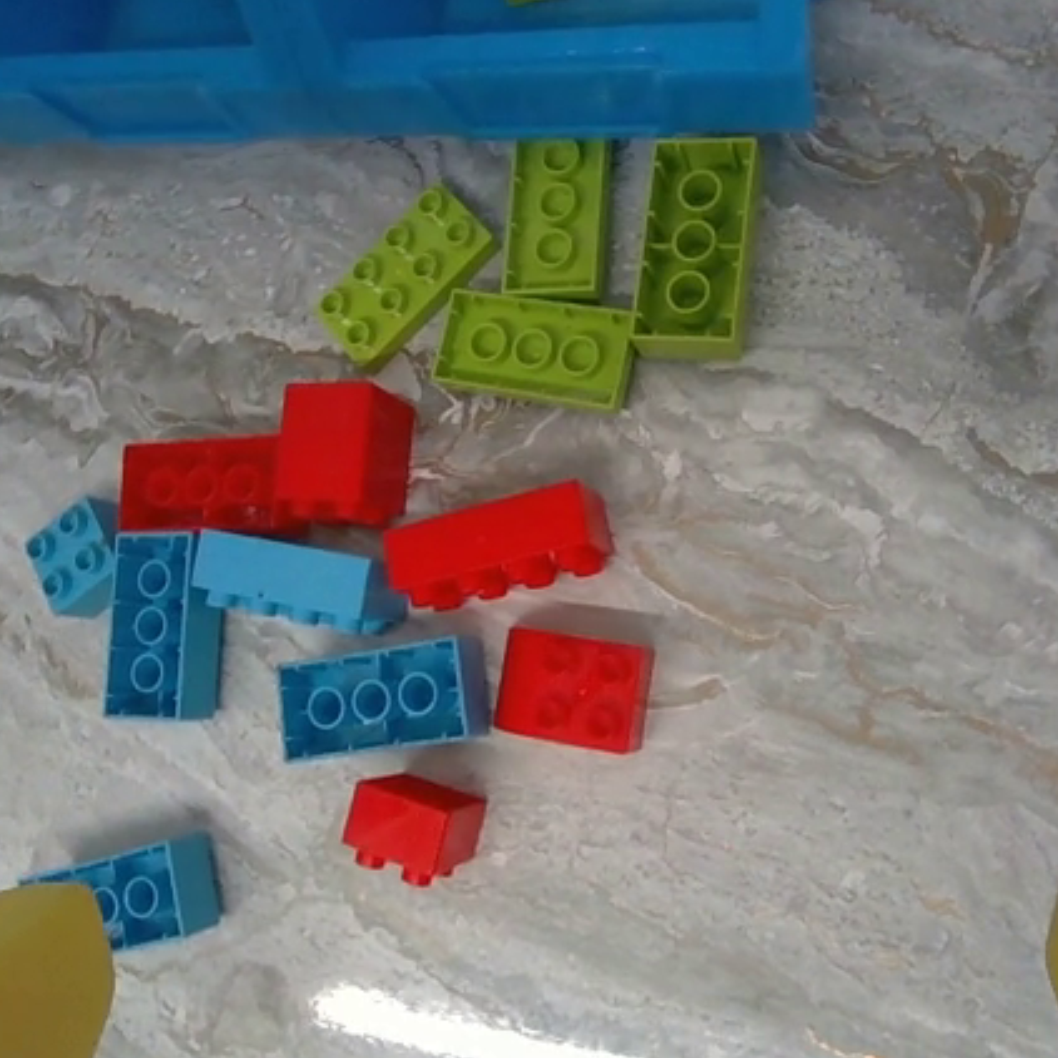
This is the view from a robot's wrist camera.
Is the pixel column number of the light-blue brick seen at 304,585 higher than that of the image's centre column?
No.
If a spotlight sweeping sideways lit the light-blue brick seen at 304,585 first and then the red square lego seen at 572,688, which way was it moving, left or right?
Right.
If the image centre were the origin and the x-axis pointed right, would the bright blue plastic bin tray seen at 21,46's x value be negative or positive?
Negative.
